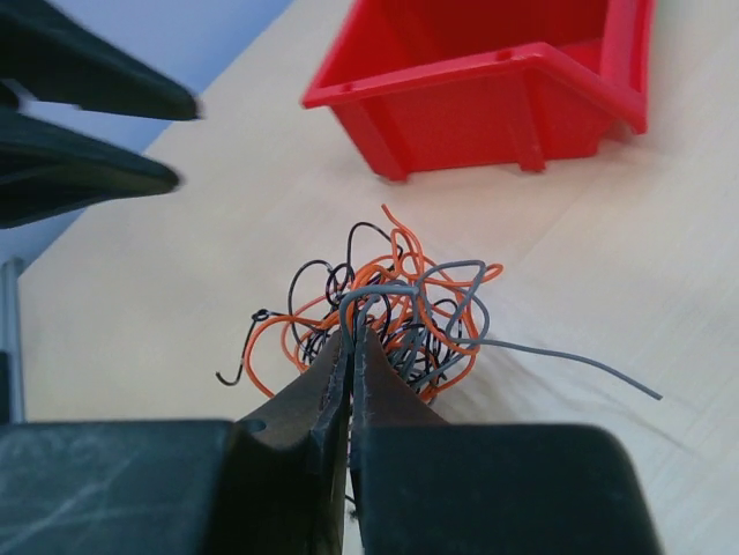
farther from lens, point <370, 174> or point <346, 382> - Point <370, 174>.
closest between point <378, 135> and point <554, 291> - Point <554, 291>.
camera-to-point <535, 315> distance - 8.6 inches.
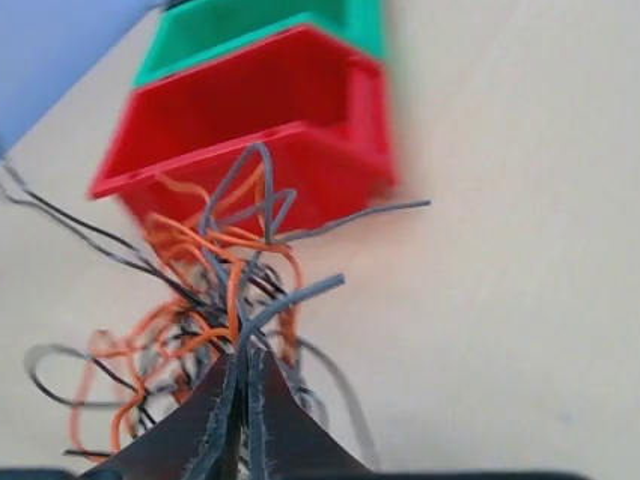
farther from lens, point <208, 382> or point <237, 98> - Point <237, 98>.
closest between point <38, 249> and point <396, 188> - Point <396, 188>.
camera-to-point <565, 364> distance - 10.4 inches.
